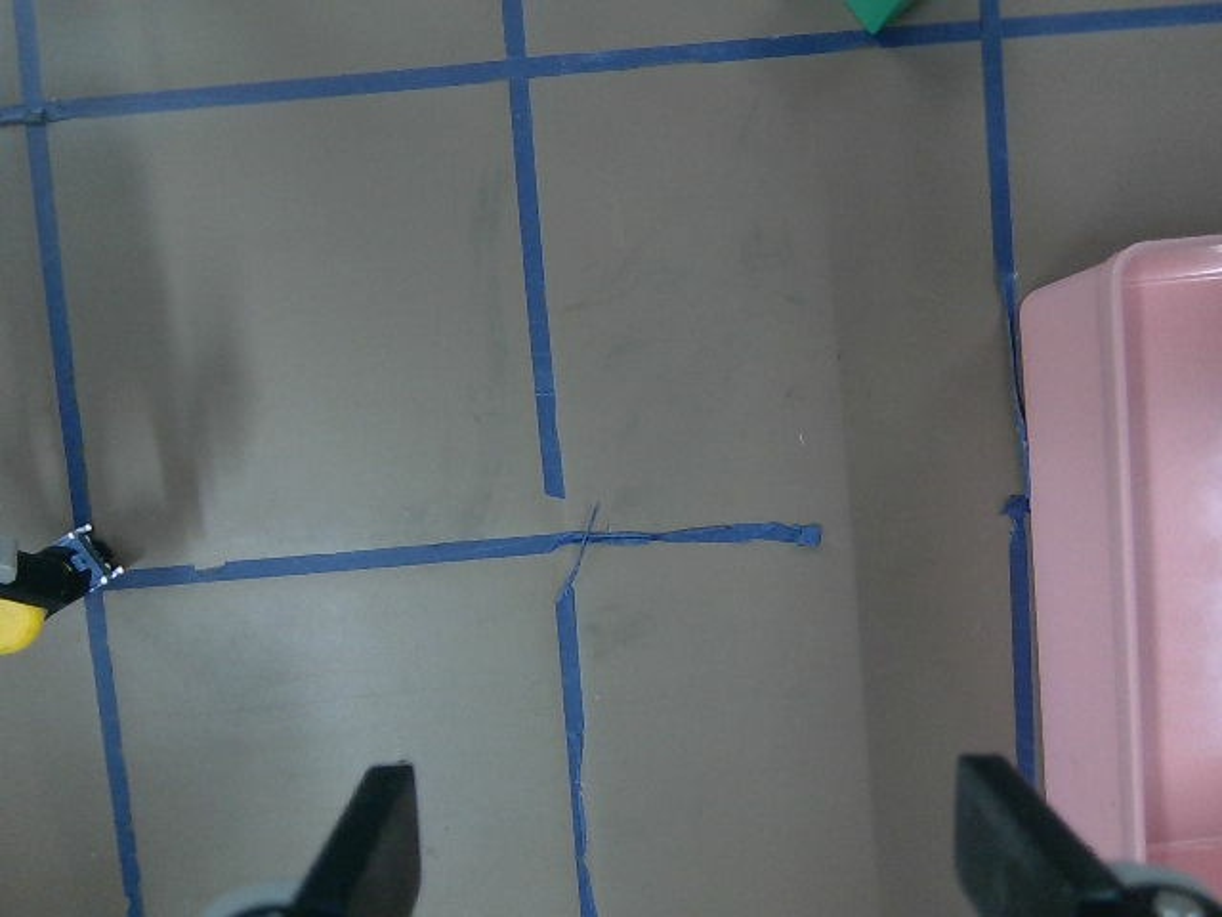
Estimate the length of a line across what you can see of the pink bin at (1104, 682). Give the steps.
Actual size: about 26.0 cm
Opposite edges: (1121, 253), (1121, 858)
Apparent size = 858 - 253 = 605 px
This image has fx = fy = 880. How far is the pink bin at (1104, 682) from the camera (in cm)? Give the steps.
Depth = focal length * actual size / apparent size = 880 * 26.0 / 605 = 37.8 cm
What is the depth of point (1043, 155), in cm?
44.3
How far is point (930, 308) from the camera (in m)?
0.449
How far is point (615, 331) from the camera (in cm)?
45.0
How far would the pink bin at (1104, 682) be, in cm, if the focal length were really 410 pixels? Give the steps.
Depth = focal length * actual size / apparent size = 410 * 26.0 / 605 = 17.6 cm
